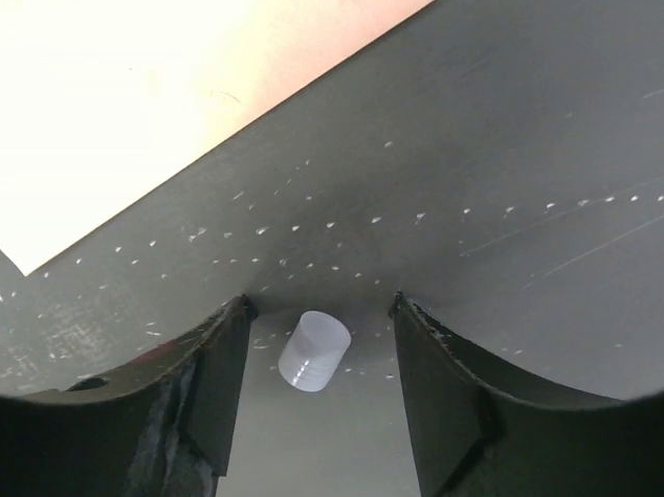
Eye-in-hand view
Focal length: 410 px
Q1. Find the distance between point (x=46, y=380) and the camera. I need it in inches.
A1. The camera is 6.5 inches from point (x=46, y=380).

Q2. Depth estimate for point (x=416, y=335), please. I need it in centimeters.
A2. It's roughly 12.0 centimeters from the lens.

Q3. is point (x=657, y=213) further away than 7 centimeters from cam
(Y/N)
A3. Y.

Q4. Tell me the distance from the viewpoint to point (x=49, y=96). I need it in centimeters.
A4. Close to 12.4 centimeters.

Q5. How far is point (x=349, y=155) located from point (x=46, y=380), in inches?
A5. I get 6.0 inches.

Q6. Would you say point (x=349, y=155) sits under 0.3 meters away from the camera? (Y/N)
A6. Y.

